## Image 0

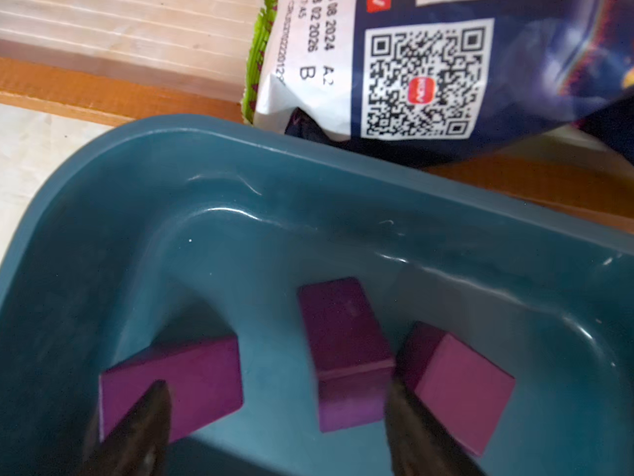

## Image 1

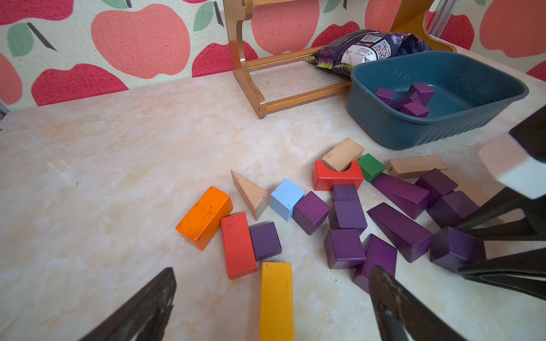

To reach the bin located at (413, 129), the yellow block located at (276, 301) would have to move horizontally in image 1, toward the right.
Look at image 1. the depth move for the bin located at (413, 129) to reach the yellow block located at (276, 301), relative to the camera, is closer
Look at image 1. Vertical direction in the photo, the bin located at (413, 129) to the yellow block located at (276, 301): down.
